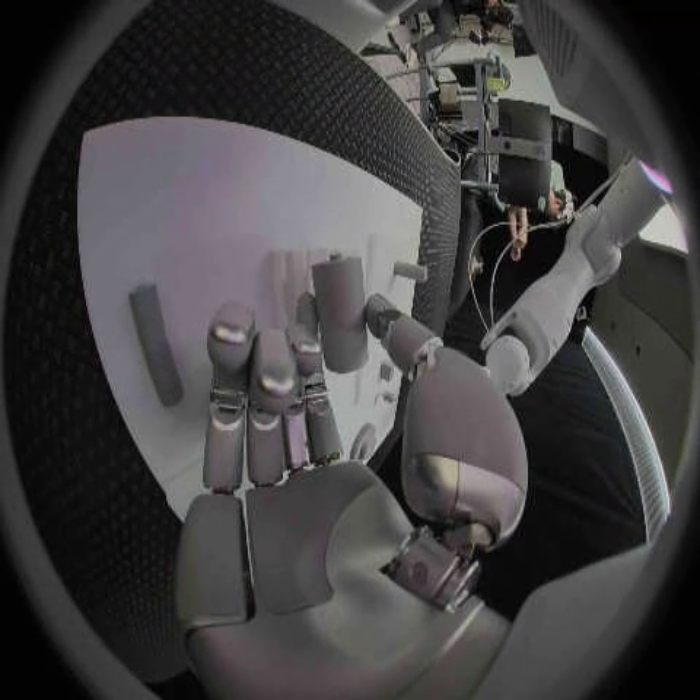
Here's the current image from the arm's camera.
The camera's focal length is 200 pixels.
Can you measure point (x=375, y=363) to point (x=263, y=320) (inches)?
Roughly 6.9 in.
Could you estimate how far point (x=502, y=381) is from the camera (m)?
Roughly 0.265 m.
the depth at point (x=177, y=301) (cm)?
Roughly 8.1 cm.
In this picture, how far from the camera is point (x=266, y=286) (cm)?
Roughly 12.1 cm.
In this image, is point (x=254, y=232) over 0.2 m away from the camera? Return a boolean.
False
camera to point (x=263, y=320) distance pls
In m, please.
Roughly 0.126 m.
